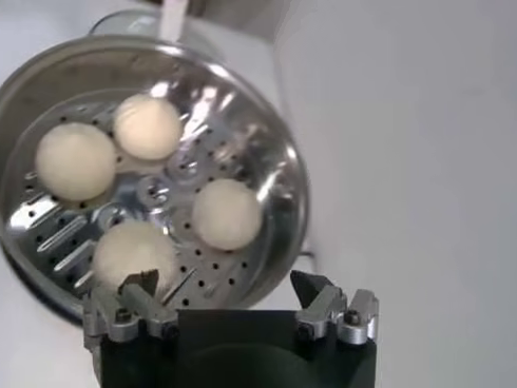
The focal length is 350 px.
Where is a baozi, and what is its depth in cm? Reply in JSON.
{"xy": [227, 214], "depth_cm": 35.3}
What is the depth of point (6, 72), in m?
0.580
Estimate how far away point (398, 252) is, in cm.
43.0
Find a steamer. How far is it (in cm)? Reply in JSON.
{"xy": [282, 170], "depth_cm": 37.8}
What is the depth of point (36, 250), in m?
0.307
